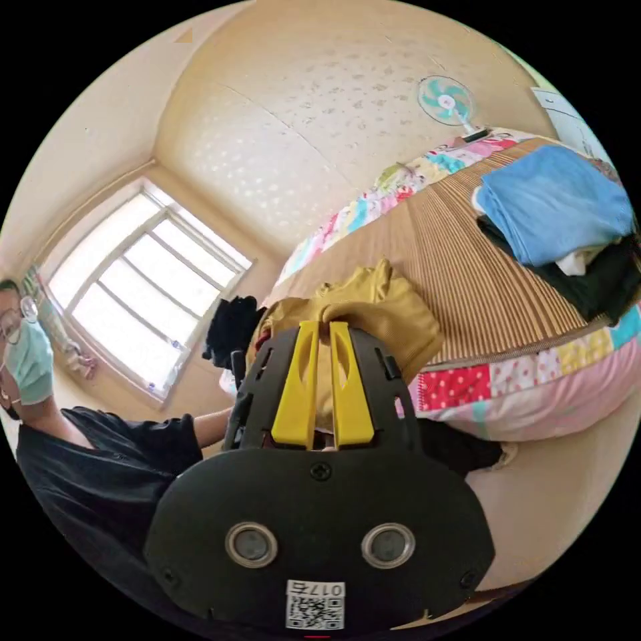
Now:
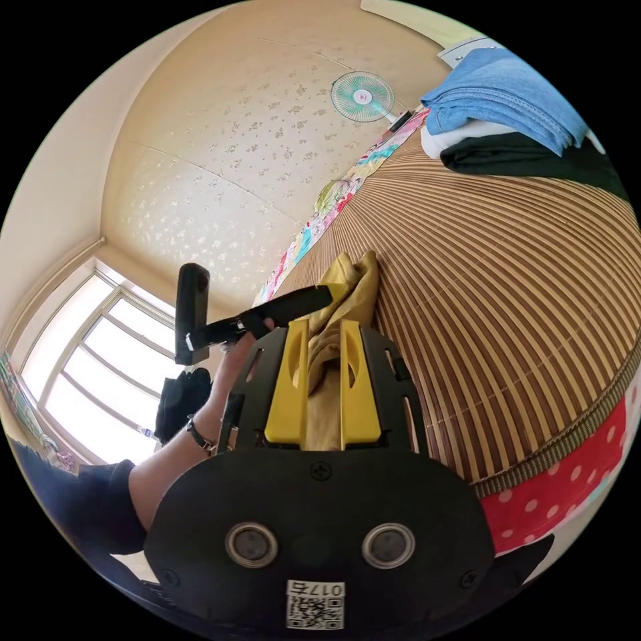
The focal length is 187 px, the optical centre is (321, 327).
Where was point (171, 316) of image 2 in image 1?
[215, 244]
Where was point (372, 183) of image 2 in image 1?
[430, 195]
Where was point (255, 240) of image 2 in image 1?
[311, 194]
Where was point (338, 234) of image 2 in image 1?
[393, 228]
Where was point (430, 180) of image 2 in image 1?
[466, 227]
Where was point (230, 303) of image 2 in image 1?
[273, 245]
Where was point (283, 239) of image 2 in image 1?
[337, 200]
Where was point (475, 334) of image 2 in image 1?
[439, 321]
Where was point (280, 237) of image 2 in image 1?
[334, 197]
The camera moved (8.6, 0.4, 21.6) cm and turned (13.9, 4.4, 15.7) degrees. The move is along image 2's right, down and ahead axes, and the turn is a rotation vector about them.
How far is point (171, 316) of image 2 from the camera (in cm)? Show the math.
Match in image 1: (215, 244)
Lens distortion: too large to triangulate
Estimated depth ≈ 170.8 cm
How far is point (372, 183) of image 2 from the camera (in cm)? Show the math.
Match in image 1: (430, 195)
Lens distortion: too large to triangulate
Estimated depth ≈ 49.1 cm
